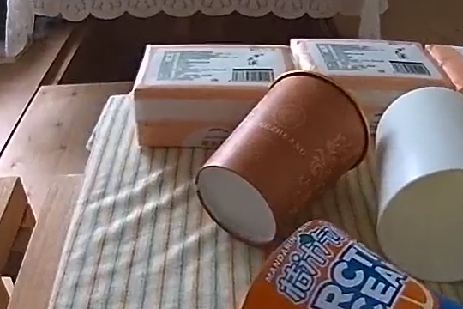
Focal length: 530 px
Any idea how wide the brown paper cup near [303, 136] is? A rough figure will do.
6 cm
Please tell me how long the brown paper cup near [303, 136] is. A rough figure will do.
10 cm
Calculate the distance from the brown paper cup near [303, 136] to the white paper cup near [447, 202]. A rough figure will do.
8 cm
